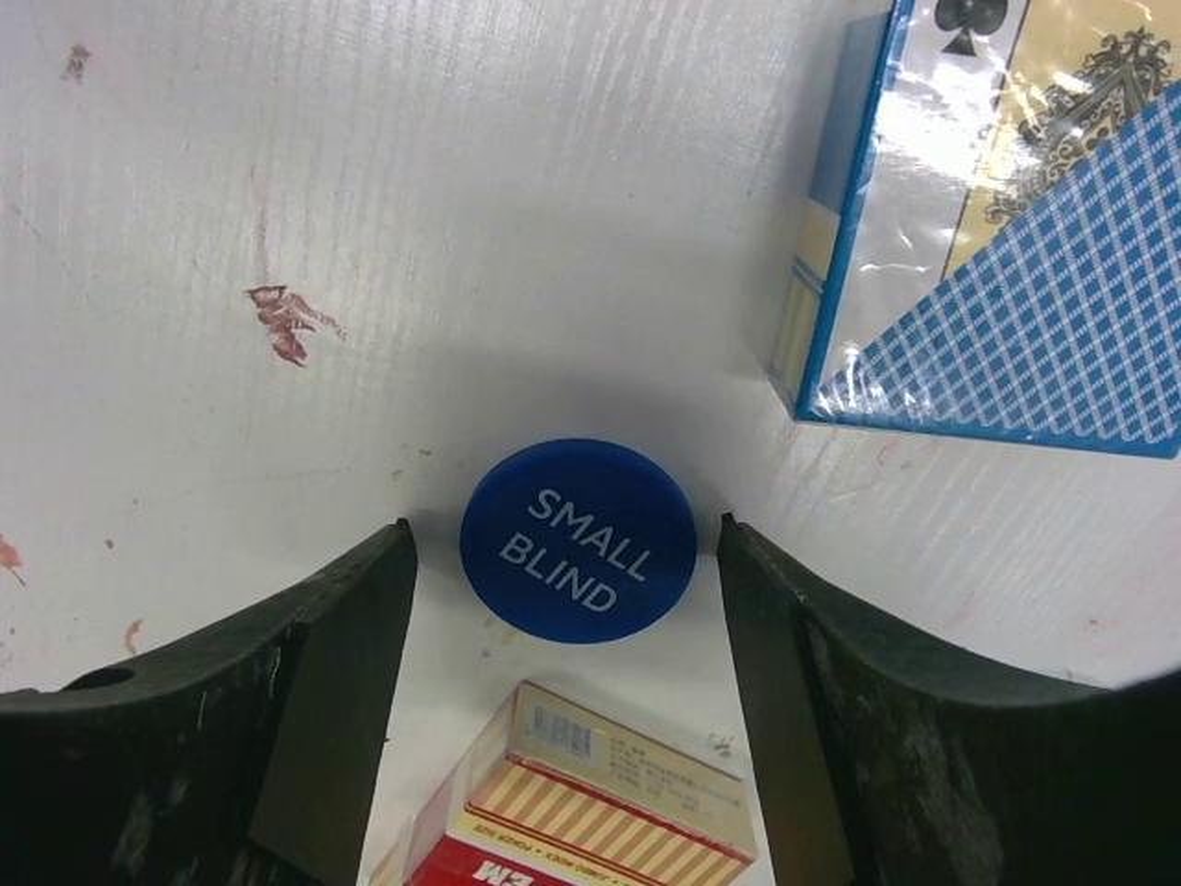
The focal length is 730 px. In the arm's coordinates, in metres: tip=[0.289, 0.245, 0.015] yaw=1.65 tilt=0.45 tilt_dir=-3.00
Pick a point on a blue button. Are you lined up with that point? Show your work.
Blue button: at (580, 536)
Where the gripper would land: (565, 542)
Error right in the image ~ 0.003 m
Error up in the image ~ 0.003 m
Image right, in the arm's axes = (cos(yaw), sin(yaw)) = (cos(1.65), sin(1.65)) = (-0.079, 0.997)
Image up, in the arm's axes = (-sin(yaw), cos(yaw)) = (-0.997, -0.079)
Move = error right * image right + error up * image up = 0.003 * (-0.079, 0.997) + 0.003 * (-0.997, -0.079) = (-0.003, 0.003) m
New position = tip + move = (0.289, 0.245) + (-0.003, 0.003) = (0.286, 0.248) m
Distance to move = sqrt((-0.003)**2 + 0.003**2) = 0.004 m
Lined up (within 0.02 m)? 0.004 < 0.02, so yes
